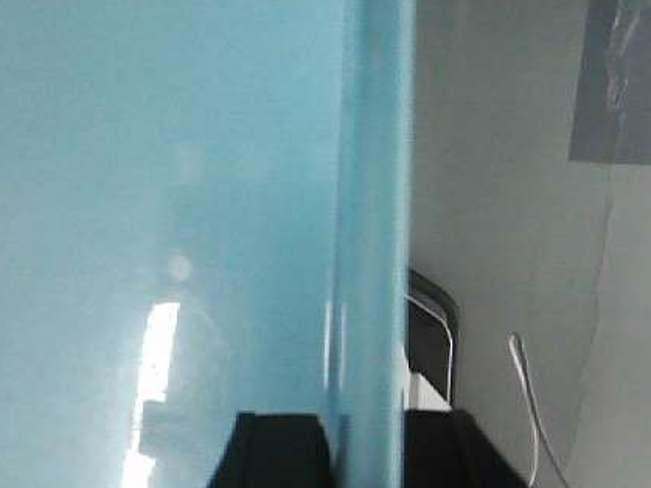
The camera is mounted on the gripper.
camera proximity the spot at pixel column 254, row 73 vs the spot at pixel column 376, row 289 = the spot at pixel column 376, row 289
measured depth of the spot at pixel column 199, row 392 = 17 centimeters
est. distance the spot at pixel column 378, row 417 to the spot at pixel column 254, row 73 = 9 centimeters
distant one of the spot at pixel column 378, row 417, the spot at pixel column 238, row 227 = the spot at pixel column 238, row 227
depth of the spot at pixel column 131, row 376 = 17 centimeters
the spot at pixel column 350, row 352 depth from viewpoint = 18 centimeters
